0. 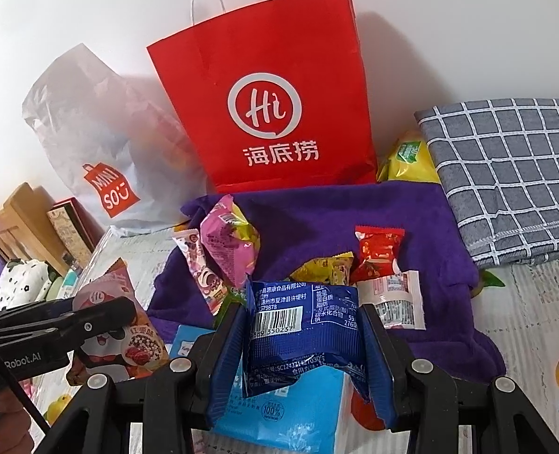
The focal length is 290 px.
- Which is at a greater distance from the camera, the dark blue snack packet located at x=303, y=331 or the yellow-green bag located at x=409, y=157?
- The yellow-green bag is further away.
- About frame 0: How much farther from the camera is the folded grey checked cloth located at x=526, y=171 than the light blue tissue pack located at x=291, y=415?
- About 9.9 cm.
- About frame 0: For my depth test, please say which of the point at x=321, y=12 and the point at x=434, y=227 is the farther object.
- Looks like the point at x=434, y=227.
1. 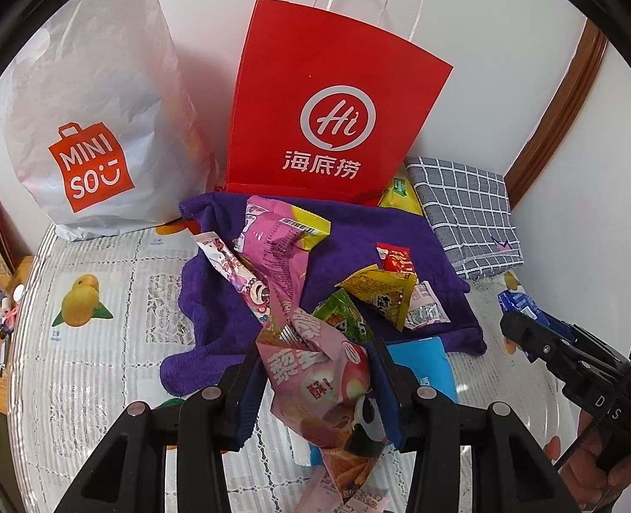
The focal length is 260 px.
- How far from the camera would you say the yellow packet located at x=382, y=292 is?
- Somewhere near 27.1 cm.
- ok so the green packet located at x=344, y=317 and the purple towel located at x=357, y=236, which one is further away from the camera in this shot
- the purple towel
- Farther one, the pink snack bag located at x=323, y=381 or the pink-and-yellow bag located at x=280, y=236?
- That's the pink-and-yellow bag.
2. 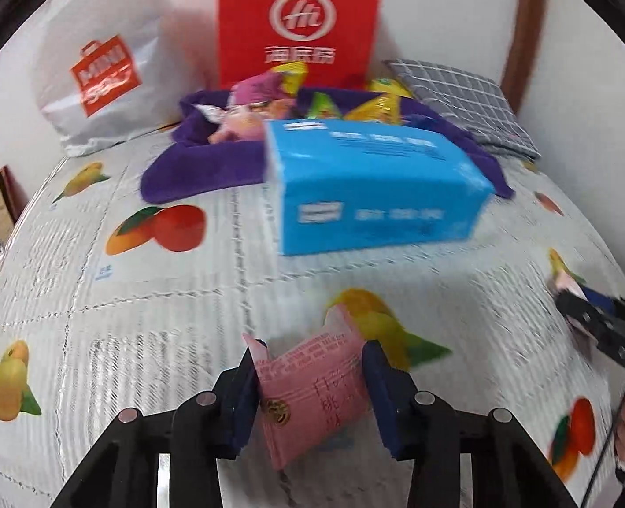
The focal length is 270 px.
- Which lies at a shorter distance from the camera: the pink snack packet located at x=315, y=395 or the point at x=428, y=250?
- The pink snack packet located at x=315, y=395 is nearer.
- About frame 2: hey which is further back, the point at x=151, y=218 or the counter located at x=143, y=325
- That would be the point at x=151, y=218.
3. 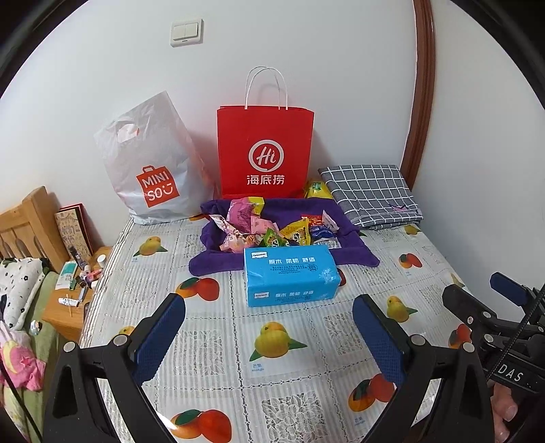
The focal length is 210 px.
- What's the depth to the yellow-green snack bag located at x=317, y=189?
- It's 58.3 cm away.
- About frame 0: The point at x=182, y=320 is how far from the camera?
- Roughly 30.6 cm.
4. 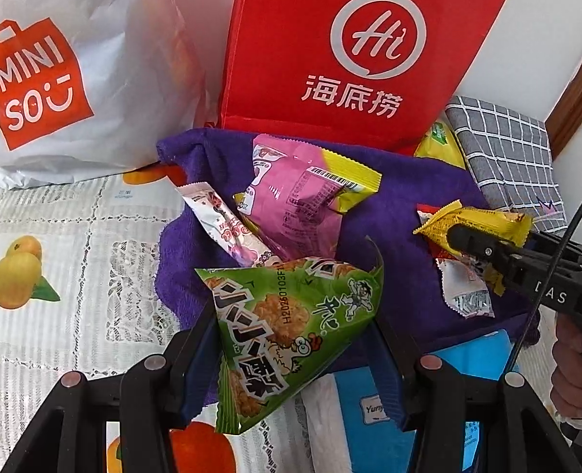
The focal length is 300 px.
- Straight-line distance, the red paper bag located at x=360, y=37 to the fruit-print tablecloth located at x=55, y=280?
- It comes to 30.0 cm.
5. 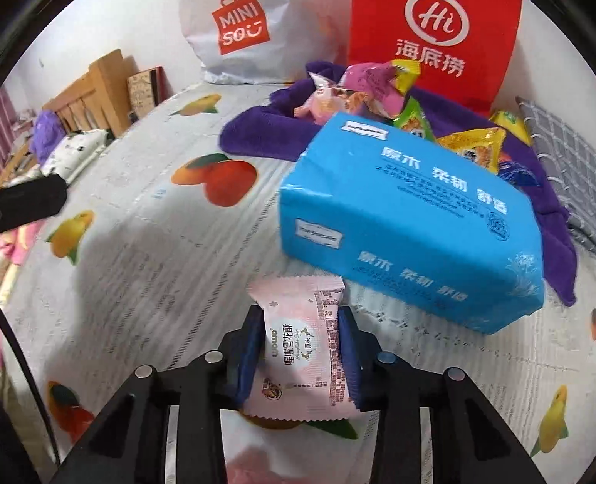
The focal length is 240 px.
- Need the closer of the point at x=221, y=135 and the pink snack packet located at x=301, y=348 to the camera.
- The pink snack packet located at x=301, y=348 is closer to the camera.
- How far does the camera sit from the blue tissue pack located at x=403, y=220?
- The blue tissue pack located at x=403, y=220 sits about 9.0 cm away.
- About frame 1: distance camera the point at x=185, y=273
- 23.0 cm from the camera.
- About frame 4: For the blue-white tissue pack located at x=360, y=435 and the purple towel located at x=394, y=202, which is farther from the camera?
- I'd go with the purple towel.
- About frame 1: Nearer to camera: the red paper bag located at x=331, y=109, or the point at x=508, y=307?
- The point at x=508, y=307.
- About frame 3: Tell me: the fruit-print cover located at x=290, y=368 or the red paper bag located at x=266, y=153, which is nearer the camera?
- I'd say the fruit-print cover.
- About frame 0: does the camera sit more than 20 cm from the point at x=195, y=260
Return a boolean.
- True
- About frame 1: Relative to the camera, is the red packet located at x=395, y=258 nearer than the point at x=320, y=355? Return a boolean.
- False
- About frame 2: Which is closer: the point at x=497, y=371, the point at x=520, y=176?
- Should be the point at x=497, y=371.
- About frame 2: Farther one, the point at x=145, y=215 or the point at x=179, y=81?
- That would be the point at x=179, y=81.
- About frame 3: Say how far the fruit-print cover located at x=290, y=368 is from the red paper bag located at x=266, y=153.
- They're about 44.2 cm apart.
